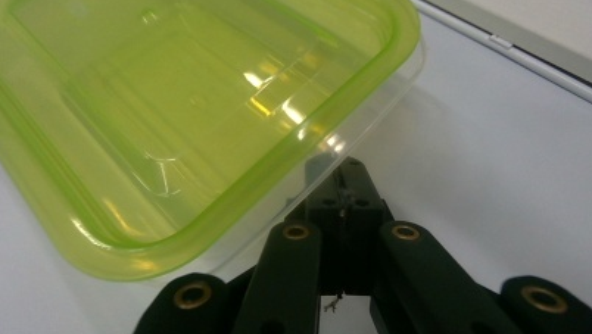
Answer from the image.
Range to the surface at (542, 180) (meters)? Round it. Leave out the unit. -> 0.12
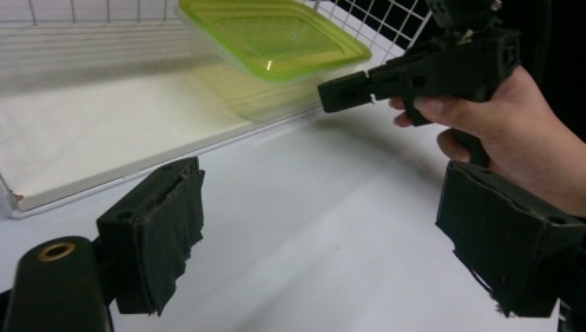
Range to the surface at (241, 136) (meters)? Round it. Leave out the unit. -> 0.23
